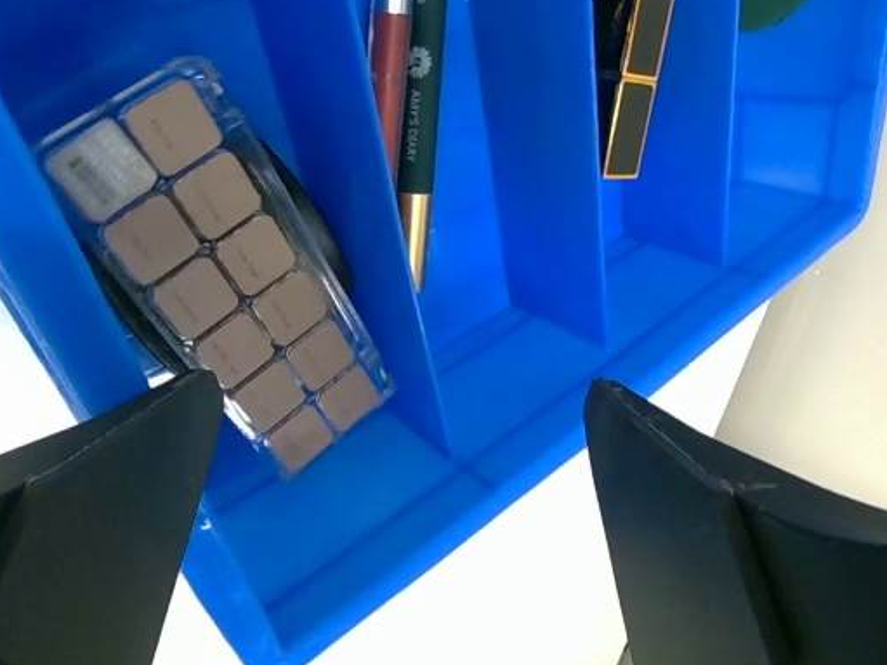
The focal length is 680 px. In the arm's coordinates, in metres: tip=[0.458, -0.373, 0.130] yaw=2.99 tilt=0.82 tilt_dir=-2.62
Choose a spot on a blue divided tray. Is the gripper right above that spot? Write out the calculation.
Blue divided tray: at (21, 7)
Spot straight below the gripper: (252, 297)
Offset right in the image ≈ -0.039 m
Offset up in the image ≈ 0.077 m
Image right, in the arm's axes = (cos(yaw), sin(yaw)) = (cos(2.99), sin(2.99)) = (-0.989, 0.151)
Image up, in the arm's axes = (-sin(yaw), cos(yaw)) = (-0.151, -0.989)
Move = offset right · image right + offset up · image up = -0.039 · (-0.989, 0.151) + 0.077 · (-0.151, -0.989) = (0.027, -0.082) m
Goal = tip + move = (0.458, -0.373) + (0.027, -0.082) = (0.485, -0.455) m
Distance to move = √(0.027² + (-0.082)²) = 0.086 m
Lined up (within 0.02 m)? 0.086 ≥ 0.02, so no
